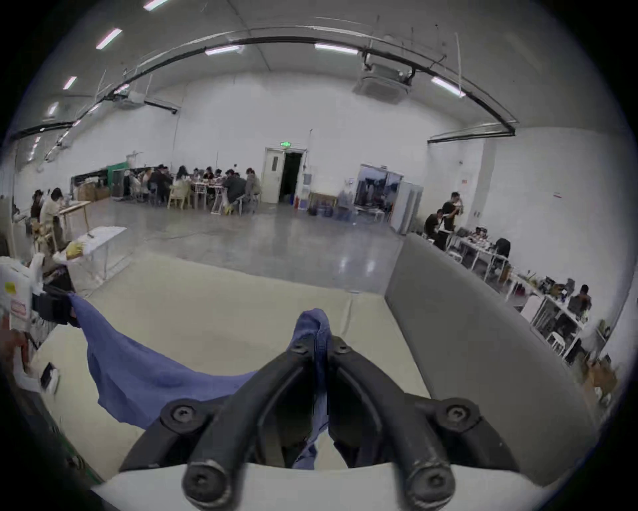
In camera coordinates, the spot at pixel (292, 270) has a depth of 2.66 metres.
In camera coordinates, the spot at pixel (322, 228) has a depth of 5.03 metres.
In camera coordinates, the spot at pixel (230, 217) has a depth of 4.43 metres.
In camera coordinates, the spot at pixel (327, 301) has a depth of 1.17 metres.
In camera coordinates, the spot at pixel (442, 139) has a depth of 4.79 metres.
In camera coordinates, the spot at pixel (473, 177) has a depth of 5.13 metres.
